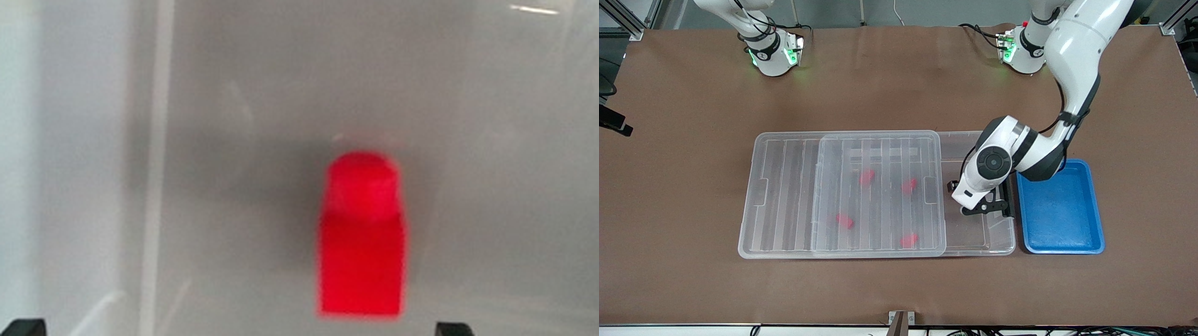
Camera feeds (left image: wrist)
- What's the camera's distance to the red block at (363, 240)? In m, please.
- 0.230m
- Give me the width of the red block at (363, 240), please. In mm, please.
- 31mm
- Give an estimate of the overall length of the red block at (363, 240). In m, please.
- 0.061m
